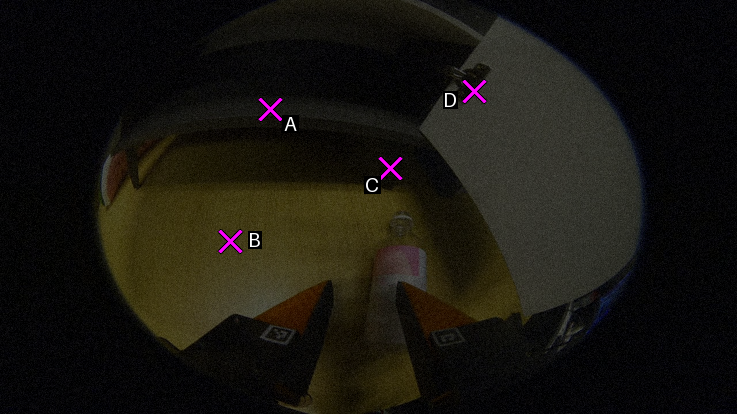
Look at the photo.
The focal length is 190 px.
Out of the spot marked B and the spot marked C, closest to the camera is the spot marked B.
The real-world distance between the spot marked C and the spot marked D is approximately 18.8 cm.
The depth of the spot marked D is 12.1 cm.
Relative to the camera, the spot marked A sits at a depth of 13.2 cm.
